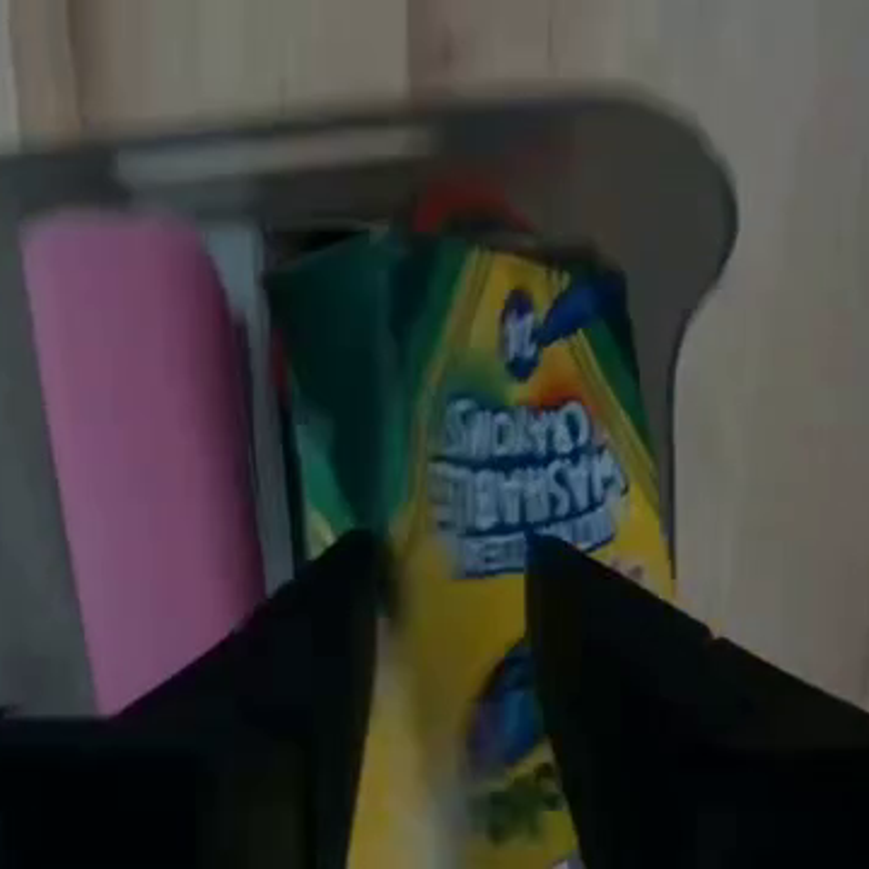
Q: After spinning the image a half circle, would the long pink bar lie right or left of centre? Return JSON.
A: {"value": "right"}
Q: Suppose the picture is rotated 360 degrees. Which side of the gripper would the long pink bar then be on, left or right? Return JSON.
A: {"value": "left"}
